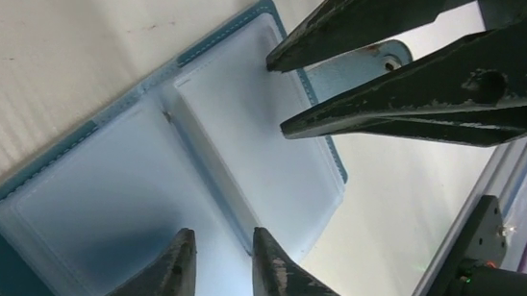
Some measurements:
The fingertips would draw level with the blue card holder at x=181, y=160 after a forward move of 26 millimetres.
Relative to my fingers, the blue card holder at x=181, y=160 is on my left.
